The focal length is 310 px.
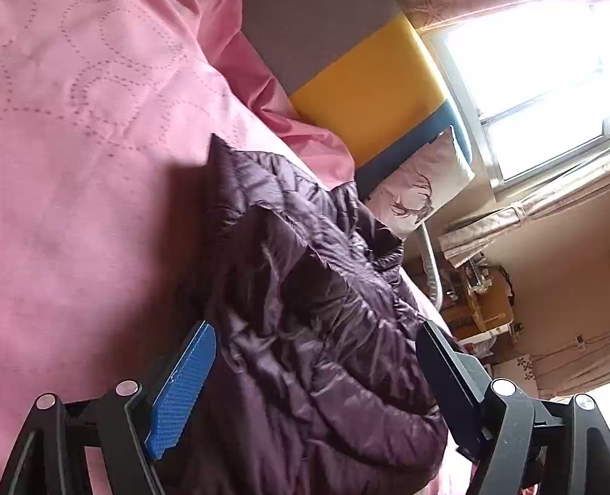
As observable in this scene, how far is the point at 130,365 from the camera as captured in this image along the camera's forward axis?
150 mm

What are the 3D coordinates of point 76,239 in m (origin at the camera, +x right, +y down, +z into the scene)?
(-0.137, -0.005, 0.150)

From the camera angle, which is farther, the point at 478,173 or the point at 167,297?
the point at 478,173

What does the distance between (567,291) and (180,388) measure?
346.5 centimetres

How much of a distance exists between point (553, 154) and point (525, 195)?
37.2 cm

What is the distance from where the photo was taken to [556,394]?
2.053m

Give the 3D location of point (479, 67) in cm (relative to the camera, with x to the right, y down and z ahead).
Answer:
(83.9, -87.6, 115.2)

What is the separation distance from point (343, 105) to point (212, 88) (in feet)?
2.358

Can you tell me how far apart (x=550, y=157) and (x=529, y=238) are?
748 millimetres

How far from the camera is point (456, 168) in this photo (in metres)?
1.072

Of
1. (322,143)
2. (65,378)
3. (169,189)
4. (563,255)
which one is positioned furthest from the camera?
(563,255)

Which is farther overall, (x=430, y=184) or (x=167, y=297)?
(x=430, y=184)

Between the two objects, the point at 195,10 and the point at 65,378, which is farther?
the point at 195,10

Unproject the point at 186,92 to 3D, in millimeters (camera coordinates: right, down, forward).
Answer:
(-125, -161, 280)

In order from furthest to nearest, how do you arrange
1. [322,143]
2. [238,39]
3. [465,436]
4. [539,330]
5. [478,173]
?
[539,330], [478,173], [322,143], [238,39], [465,436]

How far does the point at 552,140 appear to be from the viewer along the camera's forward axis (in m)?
1.405

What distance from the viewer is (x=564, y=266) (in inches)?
84.26

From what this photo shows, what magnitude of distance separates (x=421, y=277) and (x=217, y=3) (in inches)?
81.93

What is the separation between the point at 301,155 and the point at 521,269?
245.8 cm

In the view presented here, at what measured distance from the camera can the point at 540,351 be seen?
2371mm

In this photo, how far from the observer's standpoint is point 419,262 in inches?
83.97

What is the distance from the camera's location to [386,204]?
44.35 inches

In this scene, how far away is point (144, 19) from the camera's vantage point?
255 mm
